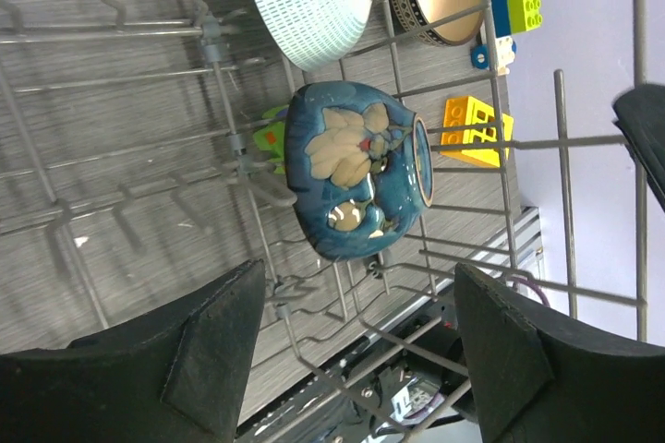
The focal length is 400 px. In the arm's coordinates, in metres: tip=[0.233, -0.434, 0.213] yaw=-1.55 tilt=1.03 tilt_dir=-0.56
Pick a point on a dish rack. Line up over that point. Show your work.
Dish rack: pixel (29, 225)
Where the gripper would land: (185, 233)
Error right in the image ≈ -0.089 m
Error up in the image ≈ 0.010 m
Image right, in the arm's axes = (cos(yaw), sin(yaw)) = (cos(-1.55), sin(-1.55)) = (0.021, -1.000)
Image up, in the arm's axes = (-sin(yaw), cos(yaw)) = (1.000, 0.021)
Move = error right × image right + error up × image up = -0.089 × (0.021, -1.000) + 0.010 × (1.000, 0.021) = (0.008, 0.089) m
New position = tip + move = (0.233, -0.434) + (0.008, 0.089) = (0.241, -0.345) m
Length of the move = √(0.008² + 0.089²) = 0.089 m
Already lined up (within 0.02 m)? 0.089 ≥ 0.02, so no
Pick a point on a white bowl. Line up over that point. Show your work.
White bowl: pixel (314, 27)
Where the gripper would land: (185, 233)
Error right in the image ≈ 0.038 m
Error up in the image ≈ 0.123 m
Image right, in the arm's axes = (cos(yaw), sin(yaw)) = (cos(-1.55), sin(-1.55)) = (0.021, -1.000)
Image up, in the arm's axes = (-sin(yaw), cos(yaw)) = (1.000, 0.021)
Move = error right × image right + error up × image up = 0.038 × (0.021, -1.000) + 0.123 × (1.000, 0.021) = (0.124, -0.035) m
New position = tip + move = (0.233, -0.434) + (0.124, -0.035) = (0.357, -0.469) m
Length of the move = √(0.124² + (-0.035)²) = 0.129 m
Already lined up (within 0.02 m)? 0.129 ≥ 0.02, so no
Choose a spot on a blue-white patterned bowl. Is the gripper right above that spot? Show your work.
Blue-white patterned bowl: pixel (357, 147)
Where the gripper would land: (185, 233)
Error right in the image ≈ 0.047 m
Error up in the image ≈ 0.054 m
Image right, in the arm's axes = (cos(yaw), sin(yaw)) = (cos(-1.55), sin(-1.55)) = (0.021, -1.000)
Image up, in the arm's axes = (-sin(yaw), cos(yaw)) = (1.000, 0.021)
Move = error right × image right + error up × image up = 0.047 × (0.021, -1.000) + 0.054 × (1.000, 0.021) = (0.055, -0.046) m
New position = tip + move = (0.233, -0.434) + (0.055, -0.046) = (0.288, -0.480) m
Length of the move = √(0.055² + (-0.046)²) = 0.072 m
Lined up (within 0.02 m)? 0.072 ≥ 0.02, so no
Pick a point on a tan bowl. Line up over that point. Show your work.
Tan bowl: pixel (444, 36)
Where the gripper would land: (185, 233)
Error right in the image ≈ 0.224 m
Error up in the image ≈ 0.180 m
Image right, in the arm's axes = (cos(yaw), sin(yaw)) = (cos(-1.55), sin(-1.55)) = (0.021, -1.000)
Image up, in the arm's axes = (-sin(yaw), cos(yaw)) = (1.000, 0.021)
Move = error right × image right + error up × image up = 0.224 × (0.021, -1.000) + 0.180 × (1.000, 0.021) = (0.185, -0.220) m
New position = tip + move = (0.233, -0.434) + (0.185, -0.220) = (0.418, -0.654) m
Length of the move = √(0.185² + (-0.220)²) = 0.287 m
Already lined up (within 0.02 m)? 0.287 ≥ 0.02, so no
